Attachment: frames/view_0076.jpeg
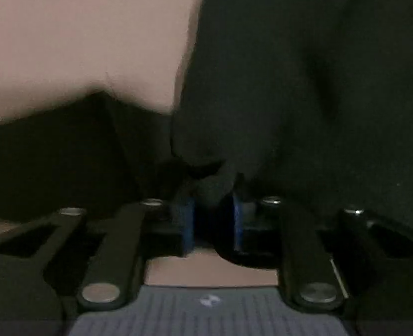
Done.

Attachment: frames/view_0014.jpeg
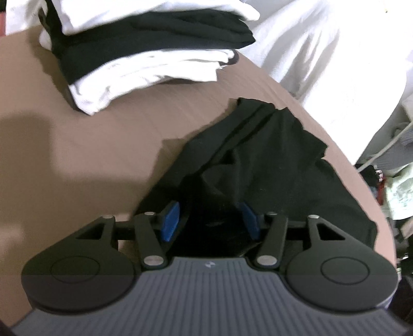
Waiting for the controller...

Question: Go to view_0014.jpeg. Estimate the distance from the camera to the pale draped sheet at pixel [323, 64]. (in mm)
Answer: The picture puts the pale draped sheet at pixel [323, 64] at a depth of 646mm.

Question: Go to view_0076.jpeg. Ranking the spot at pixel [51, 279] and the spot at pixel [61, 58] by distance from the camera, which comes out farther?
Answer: Of the pair the spot at pixel [51, 279] and the spot at pixel [61, 58], the one farther out is the spot at pixel [61, 58].

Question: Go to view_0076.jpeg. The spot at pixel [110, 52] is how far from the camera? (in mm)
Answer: In camera coordinates, the spot at pixel [110, 52] has a depth of 224mm.

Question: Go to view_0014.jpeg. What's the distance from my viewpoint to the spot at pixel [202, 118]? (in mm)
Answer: From where the picture was taken, the spot at pixel [202, 118] is about 291mm away.

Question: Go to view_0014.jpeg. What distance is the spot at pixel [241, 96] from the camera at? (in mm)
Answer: The spot at pixel [241, 96] lies at roughly 390mm from the camera.

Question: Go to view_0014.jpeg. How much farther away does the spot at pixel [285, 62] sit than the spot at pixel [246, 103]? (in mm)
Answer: Seen from the camera, the spot at pixel [285, 62] lies further off than the spot at pixel [246, 103] by about 404mm.

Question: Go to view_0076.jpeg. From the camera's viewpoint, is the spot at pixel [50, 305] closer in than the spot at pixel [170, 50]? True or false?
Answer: true

